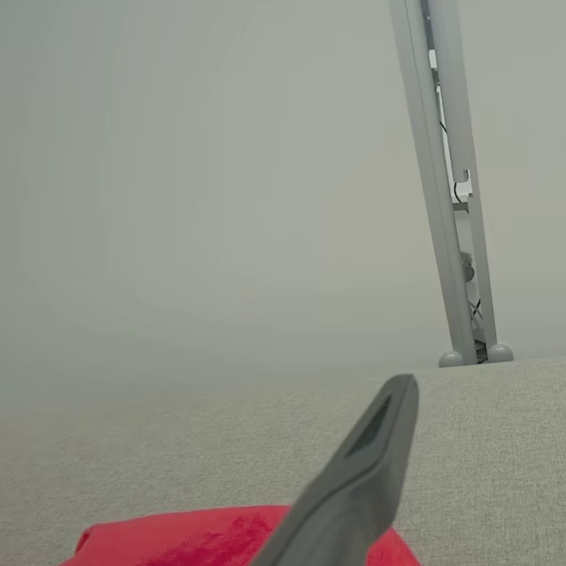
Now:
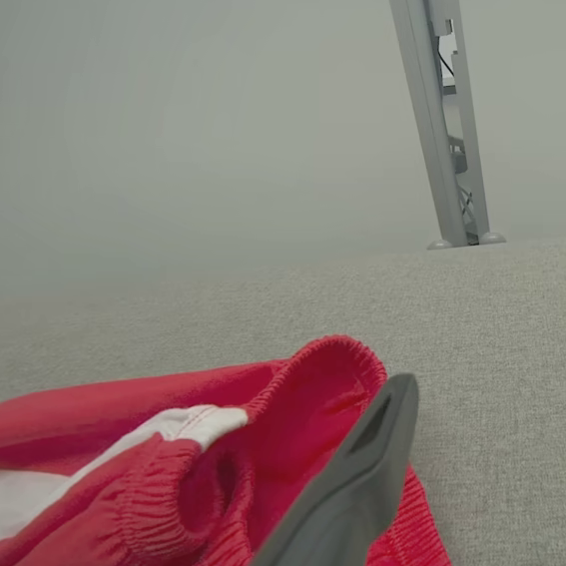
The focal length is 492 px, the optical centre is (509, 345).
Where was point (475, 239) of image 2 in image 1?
[483, 347]
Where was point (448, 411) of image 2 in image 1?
[475, 526]
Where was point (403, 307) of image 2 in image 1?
[429, 426]
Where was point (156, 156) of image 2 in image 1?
[196, 276]
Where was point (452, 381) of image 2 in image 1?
[477, 498]
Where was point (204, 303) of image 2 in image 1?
[244, 419]
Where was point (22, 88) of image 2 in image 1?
[82, 215]
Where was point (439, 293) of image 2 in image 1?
[461, 412]
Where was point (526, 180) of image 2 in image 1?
[531, 298]
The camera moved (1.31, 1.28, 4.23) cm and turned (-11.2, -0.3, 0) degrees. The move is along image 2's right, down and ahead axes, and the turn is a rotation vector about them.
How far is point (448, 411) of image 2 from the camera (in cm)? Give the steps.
Match in image 1: (475, 526)
Lens distortion: small
Without the rotation = (475, 526) rotated by (11.2, 0.3, 0) degrees = (479, 423)
Parallax in x = 479 - 448 = 31 px
Pixels from centre = 479 - 509 = -30 px
Depth = (focal length × move right - pixels from centre × move ahead) / parallax = (492 × 1.31 - (-30) × 4.23) / 31 = (644.52 - (-126.9)) / 31 = 771.42 / 31 = 24.9 cm
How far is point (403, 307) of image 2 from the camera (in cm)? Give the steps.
Match in image 1: (429, 426)
Lens distortion: small
Without the rotation = (429, 426) rotated by (11.2, 0.3, 0) degrees = (433, 329)
Parallax in x = 433 - 403 = 30 px
Pixels from centre = 433 - 509 = -76 px
Depth = (focal length × move right - pixels from centre × move ahead) / parallax = (492 × 1.31 - (-76) × 4.23) / 30 = (644.52 - (-321.48)) / 30 = 966 / 30 = 32.2 cm
